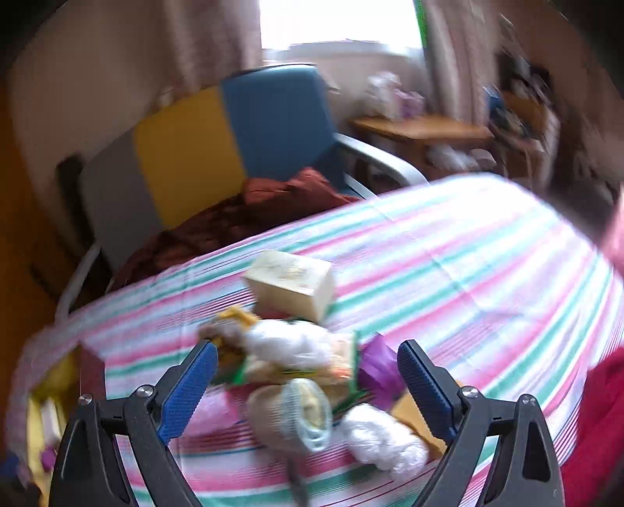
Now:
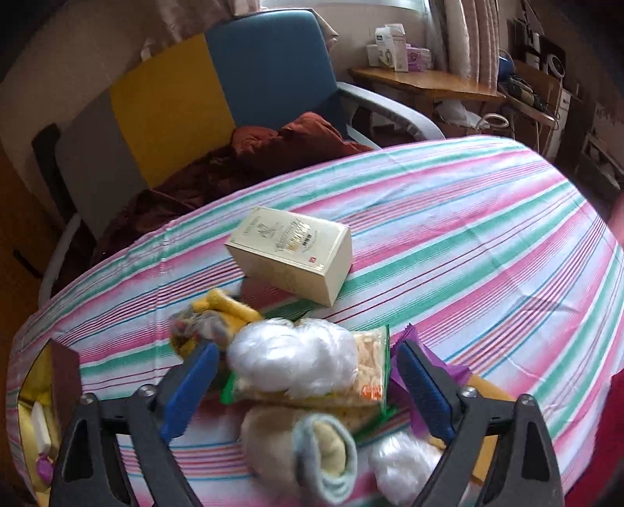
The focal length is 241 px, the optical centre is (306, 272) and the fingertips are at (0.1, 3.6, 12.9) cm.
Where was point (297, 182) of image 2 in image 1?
[299, 231]
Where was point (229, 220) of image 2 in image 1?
[244, 259]
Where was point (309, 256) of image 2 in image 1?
[303, 284]
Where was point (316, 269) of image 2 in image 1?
[308, 292]
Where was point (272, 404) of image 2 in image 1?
[271, 384]
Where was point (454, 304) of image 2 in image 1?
[416, 319]
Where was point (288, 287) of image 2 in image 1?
[288, 309]
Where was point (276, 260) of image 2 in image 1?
[279, 287]
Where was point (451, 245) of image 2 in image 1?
[418, 275]
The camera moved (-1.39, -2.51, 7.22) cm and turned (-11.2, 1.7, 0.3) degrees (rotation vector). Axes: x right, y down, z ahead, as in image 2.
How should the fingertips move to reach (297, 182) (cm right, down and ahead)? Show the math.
In image 1: (299, 231)
Lens distortion: small
Without the rotation = (299, 231) rotated by (11.2, -1.7, -0.3) degrees = (291, 180)
Disparity in x = 291 - 297 = -6 px, too small to triangulate
Depth by eye ≈ 31.5 cm
Right of the camera ≈ -1.3 cm
Down from the camera ≈ -12.4 cm
Offset = (right, down, depth) - fingertips = (-1.3, -12.4, 31.5) - (0.1, 3.6, 12.9) = (-1.4, -16.0, 18.6) cm
Is that point where the fingertips would close? no
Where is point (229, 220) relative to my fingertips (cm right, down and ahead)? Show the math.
In image 1: (244, 259)
Lens distortion: small
Without the rotation = (244, 259) rotated by (11.2, -1.7, -0.3) degrees = (234, 211)
Disparity in y = 211 - 220 = -9 px, too small to triangulate
Depth by eye ≈ 29.3 cm
Right of the camera ≈ -9.9 cm
Down from the camera ≈ -6.7 cm
Offset = (right, down, depth) - fingertips = (-9.9, -6.7, 29.3) - (0.1, 3.6, 12.9) = (-10.0, -10.3, 16.4) cm
Is that point where the fingertips would close? no
